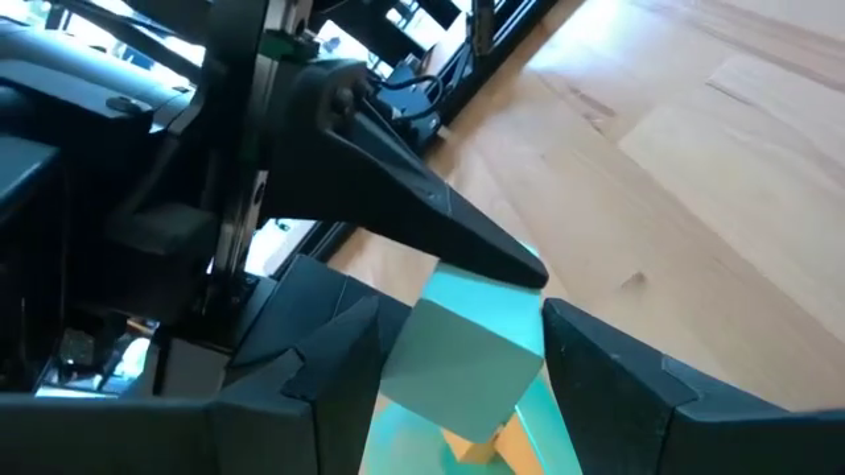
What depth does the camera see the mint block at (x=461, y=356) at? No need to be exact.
4 inches
